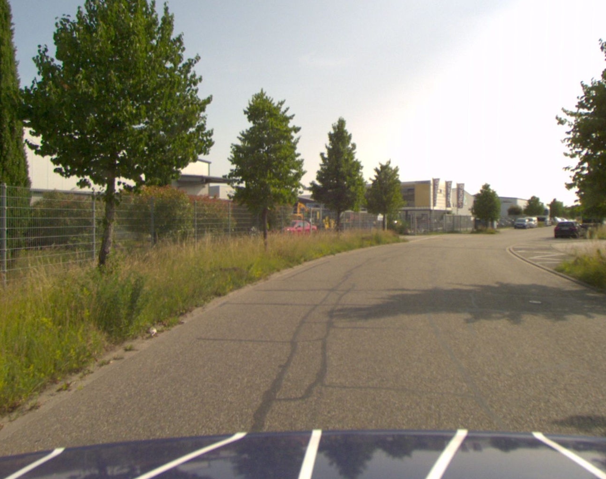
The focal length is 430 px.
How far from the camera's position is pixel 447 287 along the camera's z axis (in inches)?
382

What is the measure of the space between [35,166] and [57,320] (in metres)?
2.72

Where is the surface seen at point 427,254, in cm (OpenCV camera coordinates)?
(535, 62, 1809)

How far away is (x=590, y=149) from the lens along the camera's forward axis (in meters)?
9.87

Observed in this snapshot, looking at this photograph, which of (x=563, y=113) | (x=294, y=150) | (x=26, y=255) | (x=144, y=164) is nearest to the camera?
(x=144, y=164)

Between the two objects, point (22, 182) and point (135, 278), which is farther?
point (22, 182)

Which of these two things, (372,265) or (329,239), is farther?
(329,239)

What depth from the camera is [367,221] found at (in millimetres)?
32601

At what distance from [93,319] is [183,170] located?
101 inches

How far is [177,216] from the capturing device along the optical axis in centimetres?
1464

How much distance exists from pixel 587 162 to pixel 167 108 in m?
9.16

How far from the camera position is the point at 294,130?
14563mm

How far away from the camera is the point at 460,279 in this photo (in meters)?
11.1

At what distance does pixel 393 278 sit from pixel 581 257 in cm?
457

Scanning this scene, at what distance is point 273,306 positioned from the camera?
8189mm

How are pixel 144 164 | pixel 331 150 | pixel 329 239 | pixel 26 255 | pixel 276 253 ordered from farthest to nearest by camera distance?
pixel 331 150 > pixel 329 239 > pixel 276 253 > pixel 26 255 > pixel 144 164

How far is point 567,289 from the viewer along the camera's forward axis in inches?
380

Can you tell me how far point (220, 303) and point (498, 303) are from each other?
17.3 ft

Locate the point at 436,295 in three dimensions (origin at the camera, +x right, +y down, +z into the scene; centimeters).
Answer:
(276, 113, 877)

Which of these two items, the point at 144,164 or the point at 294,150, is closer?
the point at 144,164

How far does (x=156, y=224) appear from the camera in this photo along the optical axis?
46.8 feet

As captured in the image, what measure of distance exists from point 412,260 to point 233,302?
8734 millimetres

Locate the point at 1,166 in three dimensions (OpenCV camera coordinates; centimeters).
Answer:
(-618, -151, 901)
